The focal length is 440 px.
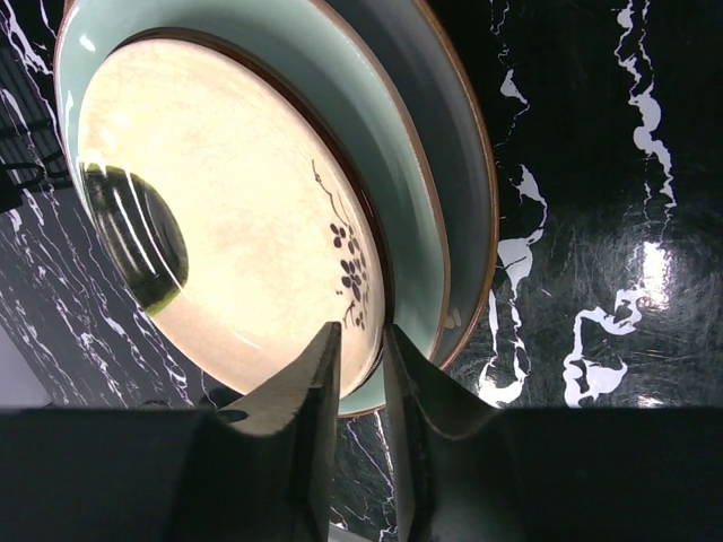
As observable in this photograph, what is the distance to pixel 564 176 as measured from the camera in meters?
0.15

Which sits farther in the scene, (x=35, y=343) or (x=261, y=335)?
(x=35, y=343)

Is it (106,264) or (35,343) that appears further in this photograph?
(35,343)

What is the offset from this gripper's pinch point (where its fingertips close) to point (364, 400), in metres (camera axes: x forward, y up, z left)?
(0.034, -0.032, -0.001)

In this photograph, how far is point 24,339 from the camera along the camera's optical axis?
0.56 m

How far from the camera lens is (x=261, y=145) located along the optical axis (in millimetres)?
143

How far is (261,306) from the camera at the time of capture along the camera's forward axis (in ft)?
0.64

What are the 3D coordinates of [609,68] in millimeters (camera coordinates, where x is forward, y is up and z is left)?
(129, 61, -72)

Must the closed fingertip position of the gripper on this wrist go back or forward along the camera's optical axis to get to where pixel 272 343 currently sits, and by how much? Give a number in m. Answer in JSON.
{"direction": "forward", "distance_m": 0.053}

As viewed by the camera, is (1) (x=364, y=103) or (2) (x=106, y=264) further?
(2) (x=106, y=264)

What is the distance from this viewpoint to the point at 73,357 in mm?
500

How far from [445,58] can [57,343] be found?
1.846 feet

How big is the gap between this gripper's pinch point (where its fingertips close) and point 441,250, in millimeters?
40

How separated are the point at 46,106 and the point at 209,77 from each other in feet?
0.75

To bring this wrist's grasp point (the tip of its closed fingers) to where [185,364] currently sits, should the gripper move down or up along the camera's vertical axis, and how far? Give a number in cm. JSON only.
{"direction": "down", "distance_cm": 5.3}

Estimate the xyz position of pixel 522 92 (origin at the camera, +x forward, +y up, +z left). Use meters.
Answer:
(0.143, 0.060, -0.051)

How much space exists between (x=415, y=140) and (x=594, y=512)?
105mm

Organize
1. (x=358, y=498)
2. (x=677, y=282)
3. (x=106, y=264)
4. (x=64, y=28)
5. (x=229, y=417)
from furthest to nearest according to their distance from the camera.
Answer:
(x=106, y=264) > (x=358, y=498) > (x=64, y=28) > (x=677, y=282) > (x=229, y=417)

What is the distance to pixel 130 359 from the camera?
1.368 feet

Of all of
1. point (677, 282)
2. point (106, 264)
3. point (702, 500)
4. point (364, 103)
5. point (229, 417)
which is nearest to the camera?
point (702, 500)

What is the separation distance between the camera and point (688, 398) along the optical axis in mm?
164

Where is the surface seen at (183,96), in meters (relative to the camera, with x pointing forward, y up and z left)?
(0.145, 0.059, 0.060)

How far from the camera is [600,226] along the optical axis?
0.15 m

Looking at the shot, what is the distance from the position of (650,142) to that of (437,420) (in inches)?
4.56

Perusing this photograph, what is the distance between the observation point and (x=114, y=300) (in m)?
0.37

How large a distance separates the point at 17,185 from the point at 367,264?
1.043 feet

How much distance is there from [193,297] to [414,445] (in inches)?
6.47
